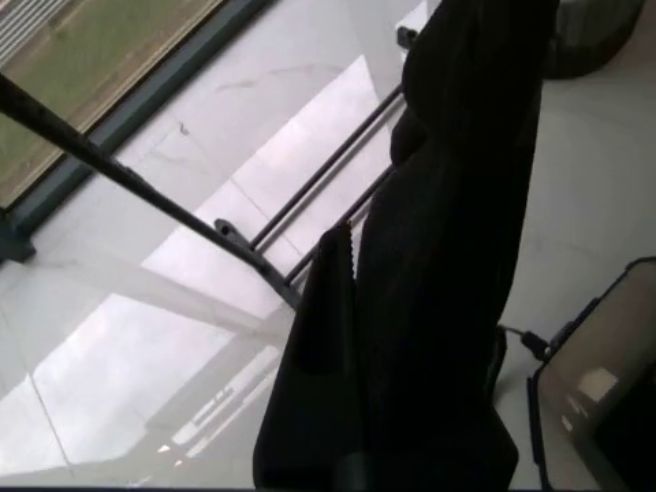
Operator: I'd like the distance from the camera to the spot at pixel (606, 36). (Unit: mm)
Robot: 888 mm
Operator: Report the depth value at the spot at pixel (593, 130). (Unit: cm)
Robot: 98.4 cm
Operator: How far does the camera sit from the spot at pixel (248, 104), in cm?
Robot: 124.9 cm
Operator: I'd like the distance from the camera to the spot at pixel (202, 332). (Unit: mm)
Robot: 1041 mm
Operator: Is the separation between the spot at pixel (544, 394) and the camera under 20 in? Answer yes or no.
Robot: no
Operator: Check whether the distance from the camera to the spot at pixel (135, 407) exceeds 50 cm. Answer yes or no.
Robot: yes
